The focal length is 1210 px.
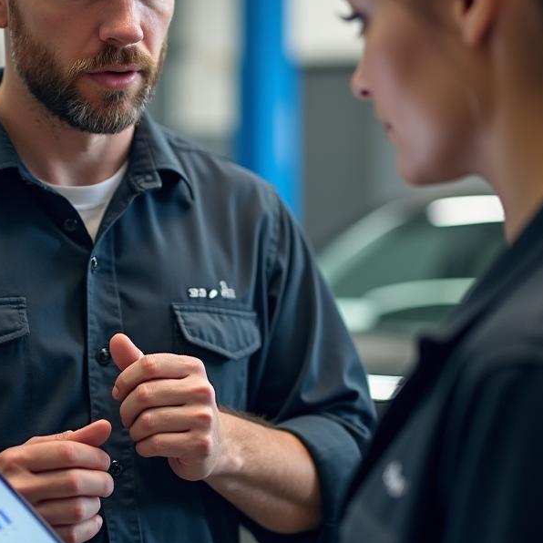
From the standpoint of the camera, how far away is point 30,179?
5.39ft

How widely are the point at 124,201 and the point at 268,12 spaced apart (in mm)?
3474

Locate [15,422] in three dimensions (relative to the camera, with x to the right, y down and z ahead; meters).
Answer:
(-0.33, 0.20, 1.57)

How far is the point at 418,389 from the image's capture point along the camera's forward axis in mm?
1022

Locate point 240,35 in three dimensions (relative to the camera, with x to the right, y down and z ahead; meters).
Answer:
(-0.13, -1.01, 5.12)

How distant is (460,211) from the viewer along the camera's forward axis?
3.96 meters

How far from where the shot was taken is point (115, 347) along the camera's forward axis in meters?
1.46

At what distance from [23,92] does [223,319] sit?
1.41ft

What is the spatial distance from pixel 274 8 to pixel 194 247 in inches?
136

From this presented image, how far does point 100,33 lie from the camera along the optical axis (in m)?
1.63

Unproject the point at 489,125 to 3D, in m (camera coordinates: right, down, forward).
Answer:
(0.18, -0.12, 0.99)

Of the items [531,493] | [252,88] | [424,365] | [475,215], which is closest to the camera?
[531,493]

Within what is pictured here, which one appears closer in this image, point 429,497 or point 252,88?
point 429,497

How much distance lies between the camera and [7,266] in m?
1.61

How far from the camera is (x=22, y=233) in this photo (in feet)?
5.38

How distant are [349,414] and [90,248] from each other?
468 millimetres

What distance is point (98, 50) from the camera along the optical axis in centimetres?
163

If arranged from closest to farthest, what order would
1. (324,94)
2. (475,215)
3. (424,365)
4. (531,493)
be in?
1. (531,493)
2. (424,365)
3. (475,215)
4. (324,94)

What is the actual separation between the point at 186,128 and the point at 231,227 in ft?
27.7

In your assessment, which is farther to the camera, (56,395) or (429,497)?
(56,395)

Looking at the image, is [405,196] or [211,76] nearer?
[405,196]

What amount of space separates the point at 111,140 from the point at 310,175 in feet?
24.8

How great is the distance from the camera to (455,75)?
980 millimetres
